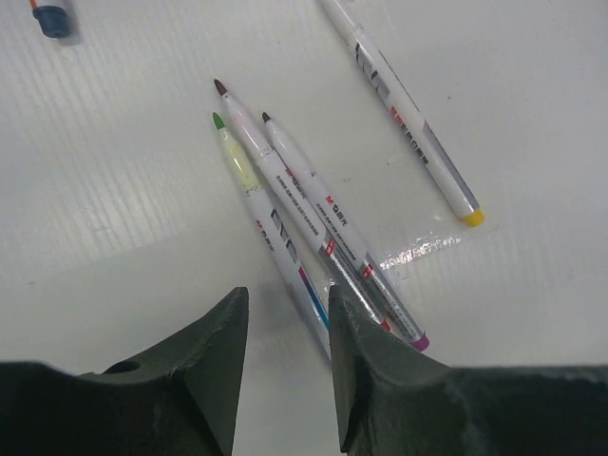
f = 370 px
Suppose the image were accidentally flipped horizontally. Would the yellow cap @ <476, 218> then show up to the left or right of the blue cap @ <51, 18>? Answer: Left.
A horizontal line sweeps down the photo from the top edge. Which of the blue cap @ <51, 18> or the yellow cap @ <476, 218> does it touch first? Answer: The blue cap.
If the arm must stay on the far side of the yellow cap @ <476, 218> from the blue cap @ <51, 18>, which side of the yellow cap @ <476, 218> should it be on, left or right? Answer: Right.
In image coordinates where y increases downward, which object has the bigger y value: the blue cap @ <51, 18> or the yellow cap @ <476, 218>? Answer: The yellow cap.
